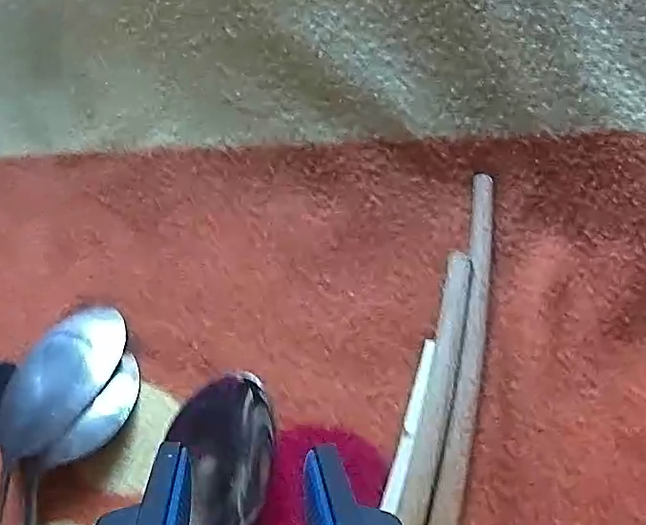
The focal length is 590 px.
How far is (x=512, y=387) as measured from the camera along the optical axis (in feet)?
0.40

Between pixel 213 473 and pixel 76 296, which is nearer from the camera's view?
pixel 213 473

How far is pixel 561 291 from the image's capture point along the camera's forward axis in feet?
0.41

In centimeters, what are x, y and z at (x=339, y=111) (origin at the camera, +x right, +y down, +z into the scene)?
(0.5, -4.1, 15.6)

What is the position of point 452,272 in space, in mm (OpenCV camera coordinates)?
(29, 2, 132)

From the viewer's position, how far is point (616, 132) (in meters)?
0.13

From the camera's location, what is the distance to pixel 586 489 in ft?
0.35

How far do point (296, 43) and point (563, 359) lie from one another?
10.8 centimetres

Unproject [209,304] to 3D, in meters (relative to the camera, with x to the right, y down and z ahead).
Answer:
(-0.030, 0.011, 0.153)

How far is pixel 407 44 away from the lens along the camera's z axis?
148 millimetres

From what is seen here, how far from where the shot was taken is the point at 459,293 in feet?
0.42

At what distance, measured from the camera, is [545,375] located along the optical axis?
11.9 centimetres

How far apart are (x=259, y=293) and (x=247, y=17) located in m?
0.08

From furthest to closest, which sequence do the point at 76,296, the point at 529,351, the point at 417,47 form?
1. the point at 76,296
2. the point at 417,47
3. the point at 529,351

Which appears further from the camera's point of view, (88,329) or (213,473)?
(88,329)

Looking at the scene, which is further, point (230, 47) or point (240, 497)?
point (230, 47)

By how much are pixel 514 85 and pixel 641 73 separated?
33mm

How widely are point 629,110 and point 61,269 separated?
17.0cm

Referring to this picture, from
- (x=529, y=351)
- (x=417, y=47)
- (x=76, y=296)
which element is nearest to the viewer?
(x=529, y=351)

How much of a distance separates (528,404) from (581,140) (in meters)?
0.06

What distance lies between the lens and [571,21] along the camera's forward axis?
5.12 inches

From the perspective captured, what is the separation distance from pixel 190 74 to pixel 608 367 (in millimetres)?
141

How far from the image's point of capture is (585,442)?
11.1cm
